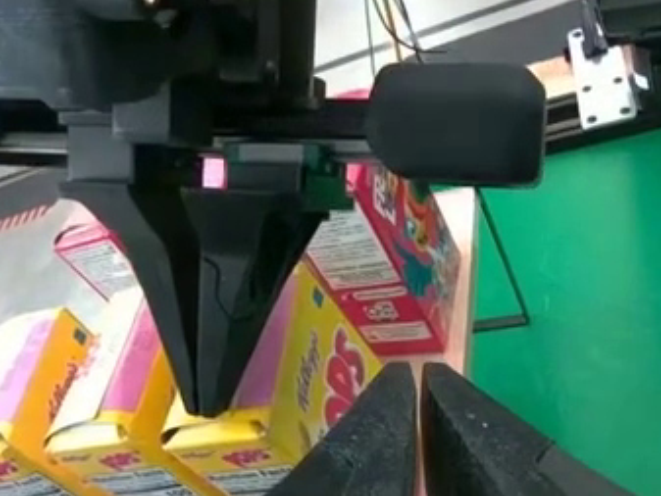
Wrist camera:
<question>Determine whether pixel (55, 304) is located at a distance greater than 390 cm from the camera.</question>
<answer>no</answer>
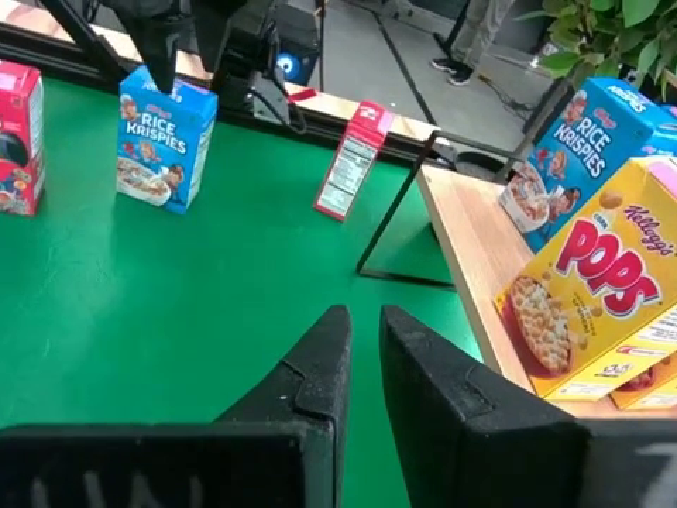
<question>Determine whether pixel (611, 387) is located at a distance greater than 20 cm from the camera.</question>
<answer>yes</answer>
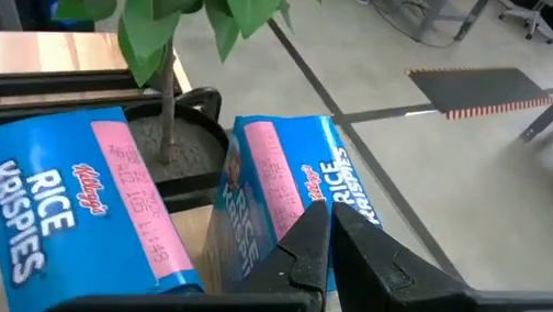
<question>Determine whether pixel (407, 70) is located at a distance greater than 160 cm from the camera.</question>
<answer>yes</answer>
